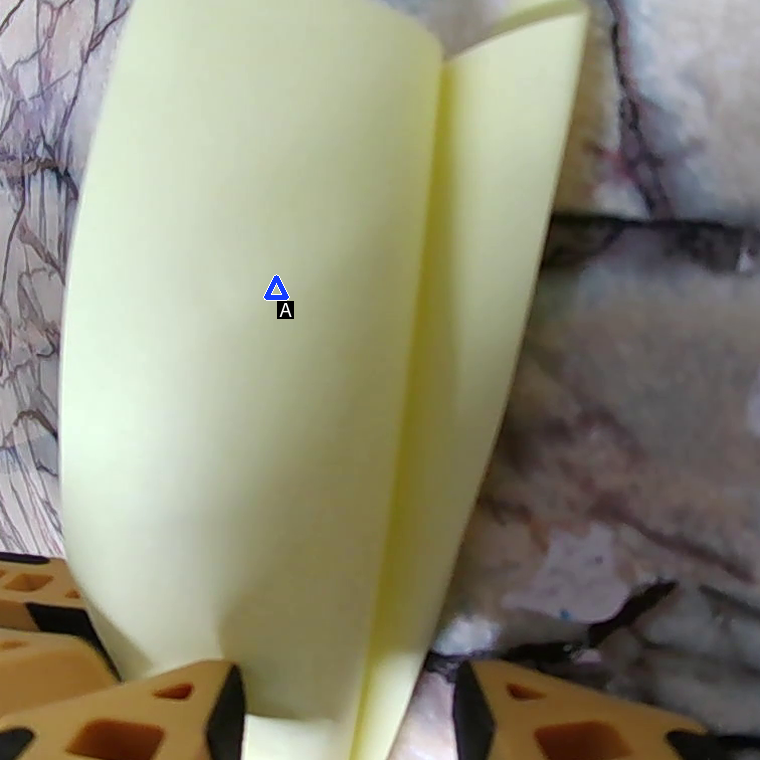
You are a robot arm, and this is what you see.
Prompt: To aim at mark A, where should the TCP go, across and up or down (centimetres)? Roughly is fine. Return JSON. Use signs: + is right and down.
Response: {"right_cm": -1, "down_cm": -5}

